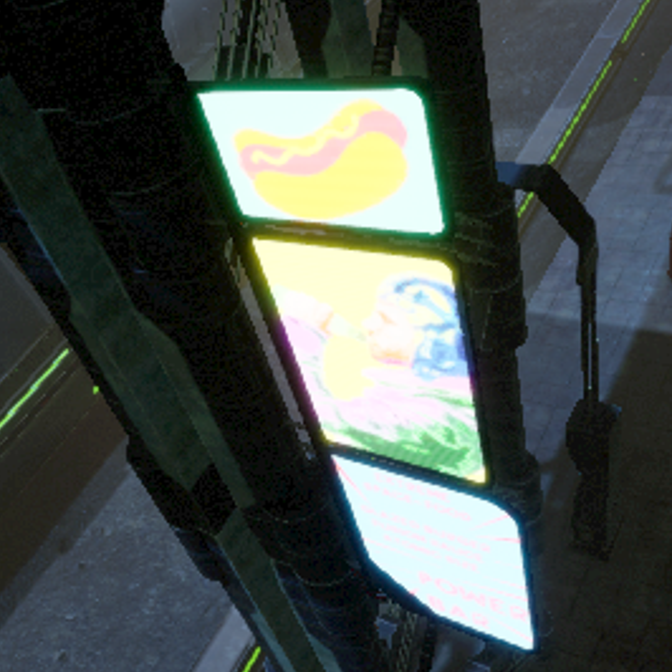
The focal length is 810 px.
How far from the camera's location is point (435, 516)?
146 inches

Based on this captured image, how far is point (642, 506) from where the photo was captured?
11430 millimetres

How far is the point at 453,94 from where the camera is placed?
17.1 feet

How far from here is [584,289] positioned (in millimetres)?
8136

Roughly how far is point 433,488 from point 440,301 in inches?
44.7

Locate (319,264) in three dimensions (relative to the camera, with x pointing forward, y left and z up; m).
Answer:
(2.86, 0.08, 0.24)

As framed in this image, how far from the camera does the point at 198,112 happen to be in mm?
2606

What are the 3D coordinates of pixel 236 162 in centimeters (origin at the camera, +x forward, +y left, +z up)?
(270, 34, 56)

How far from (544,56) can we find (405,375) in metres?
21.9

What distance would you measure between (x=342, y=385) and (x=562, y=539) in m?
8.89

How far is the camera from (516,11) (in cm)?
2545

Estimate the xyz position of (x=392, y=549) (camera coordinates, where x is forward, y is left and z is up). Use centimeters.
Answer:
(414, -27, -110)

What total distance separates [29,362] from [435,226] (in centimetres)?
1272

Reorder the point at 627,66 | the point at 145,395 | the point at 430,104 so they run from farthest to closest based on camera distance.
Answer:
the point at 627,66 → the point at 145,395 → the point at 430,104

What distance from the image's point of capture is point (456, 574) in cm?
400

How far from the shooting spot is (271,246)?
9.56 ft

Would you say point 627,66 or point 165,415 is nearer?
point 165,415

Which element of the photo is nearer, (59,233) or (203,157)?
(203,157)

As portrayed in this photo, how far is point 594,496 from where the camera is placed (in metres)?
10.1

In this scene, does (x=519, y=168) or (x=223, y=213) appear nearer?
(x=223, y=213)

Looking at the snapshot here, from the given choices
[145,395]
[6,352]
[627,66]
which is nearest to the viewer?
[145,395]

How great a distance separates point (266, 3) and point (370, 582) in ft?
11.1

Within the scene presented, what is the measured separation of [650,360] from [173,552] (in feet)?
27.4
